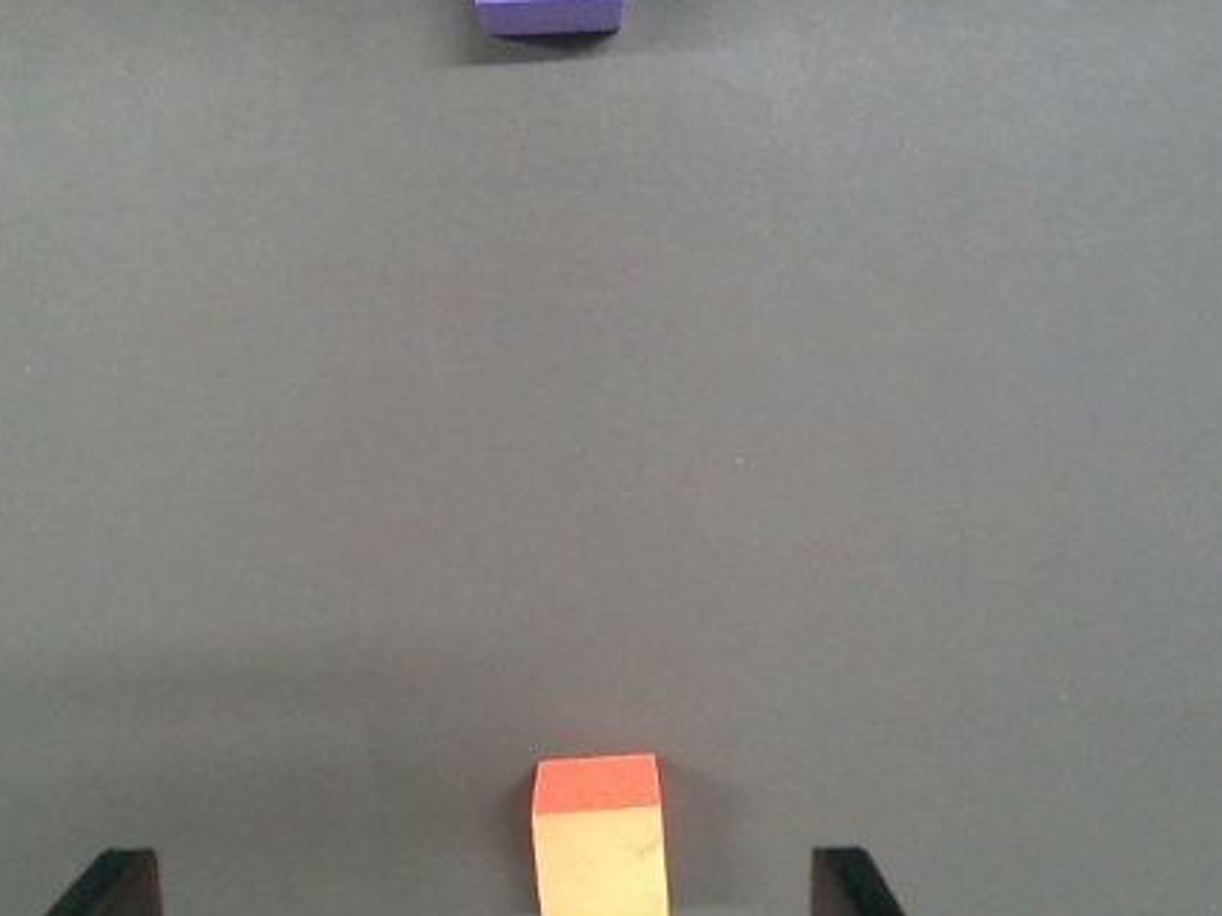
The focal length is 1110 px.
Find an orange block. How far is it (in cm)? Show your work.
Location: (596, 814)
Endpoints: (537, 849), (662, 840)
Size in pixels = √((662 - 537)² + (849 - 840)²) = 125 px
Actual size ≈ 5.9 cm
Depth = focal length · actual size / size in pixels = 1110 · 5.9 / 125 = 52.4 cm
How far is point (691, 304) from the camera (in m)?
0.525
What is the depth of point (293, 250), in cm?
53.0
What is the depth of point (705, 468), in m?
0.538
